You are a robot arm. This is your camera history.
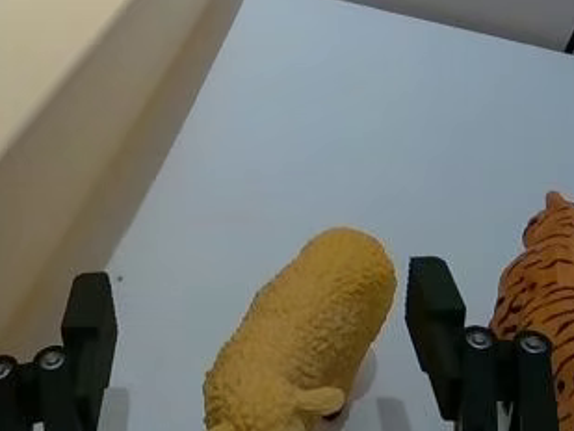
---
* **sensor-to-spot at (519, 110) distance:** 0.359 m
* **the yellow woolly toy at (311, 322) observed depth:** 0.183 m
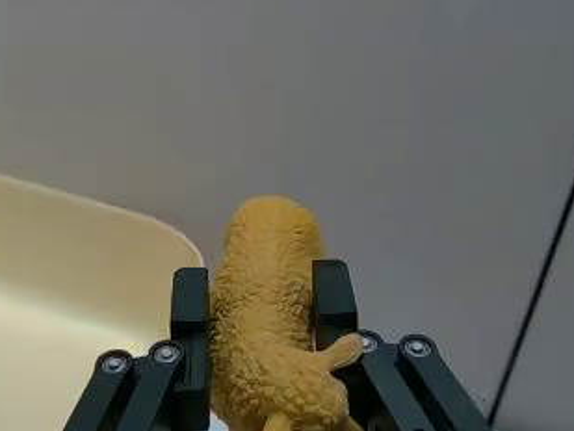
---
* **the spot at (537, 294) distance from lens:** 0.451 m
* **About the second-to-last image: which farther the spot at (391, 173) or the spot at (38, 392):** the spot at (391, 173)
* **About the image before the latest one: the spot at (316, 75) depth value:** 0.346 m
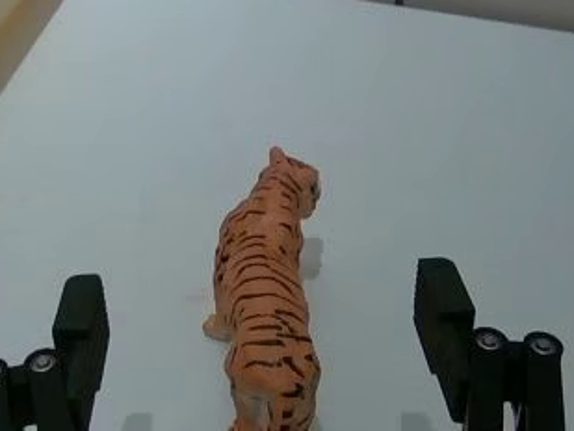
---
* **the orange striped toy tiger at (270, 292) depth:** 0.198 m
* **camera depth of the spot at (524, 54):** 0.400 m
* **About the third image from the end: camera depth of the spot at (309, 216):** 0.280 m
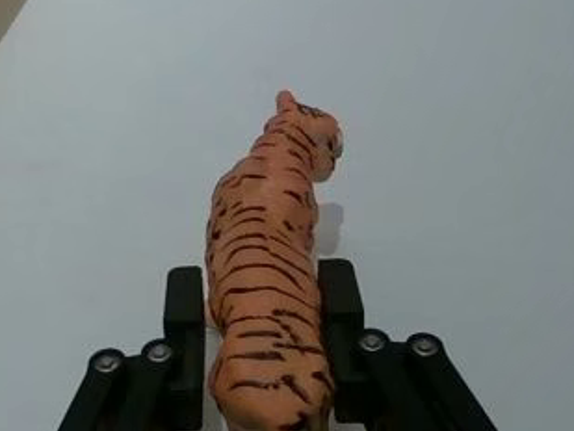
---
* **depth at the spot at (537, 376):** 0.212 m
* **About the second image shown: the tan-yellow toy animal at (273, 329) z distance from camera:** 0.158 m
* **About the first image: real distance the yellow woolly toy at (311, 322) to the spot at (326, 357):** 0.009 m
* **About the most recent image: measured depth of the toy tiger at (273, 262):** 0.161 m
